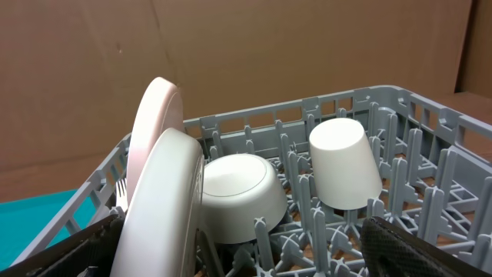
What is the distance between the camera and the white bowl at (243, 196) in cm? Answer in JSON.
Answer: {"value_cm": 25.2}
